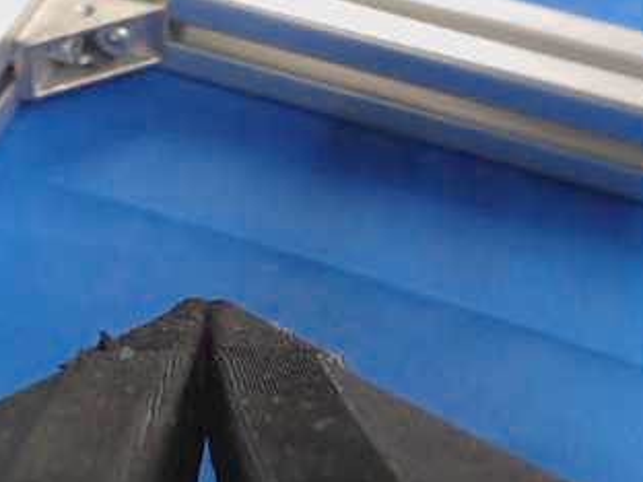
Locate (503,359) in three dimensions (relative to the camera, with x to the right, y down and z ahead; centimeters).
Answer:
(3.9, 2.5, 28.6)

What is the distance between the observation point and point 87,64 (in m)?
0.324

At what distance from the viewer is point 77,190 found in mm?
306

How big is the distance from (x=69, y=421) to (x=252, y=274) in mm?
198

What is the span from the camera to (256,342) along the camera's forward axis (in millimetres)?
131

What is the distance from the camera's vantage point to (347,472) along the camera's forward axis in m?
0.085

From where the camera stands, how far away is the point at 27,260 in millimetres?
290

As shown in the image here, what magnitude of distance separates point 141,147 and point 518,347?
10.2 centimetres

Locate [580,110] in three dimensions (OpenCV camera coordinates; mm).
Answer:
(59, -30, 308)

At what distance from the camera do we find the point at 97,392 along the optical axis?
107 millimetres

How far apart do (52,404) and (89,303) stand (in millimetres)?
185

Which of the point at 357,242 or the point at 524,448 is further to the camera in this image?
the point at 357,242

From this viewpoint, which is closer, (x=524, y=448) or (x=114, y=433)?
(x=114, y=433)

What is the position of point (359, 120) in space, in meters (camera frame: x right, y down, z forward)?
(0.009, -0.030, 0.328)

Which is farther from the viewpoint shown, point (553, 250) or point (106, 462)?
point (553, 250)

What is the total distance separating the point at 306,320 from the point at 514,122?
73mm

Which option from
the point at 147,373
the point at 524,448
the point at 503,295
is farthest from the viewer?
the point at 503,295

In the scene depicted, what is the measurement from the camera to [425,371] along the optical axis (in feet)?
0.923

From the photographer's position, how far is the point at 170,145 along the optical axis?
1.048ft

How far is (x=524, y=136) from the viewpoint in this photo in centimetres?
31.5

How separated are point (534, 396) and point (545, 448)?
1.3 cm

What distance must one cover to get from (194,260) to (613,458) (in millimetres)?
99

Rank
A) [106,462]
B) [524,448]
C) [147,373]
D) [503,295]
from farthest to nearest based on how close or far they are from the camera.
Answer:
[503,295] > [524,448] > [147,373] > [106,462]
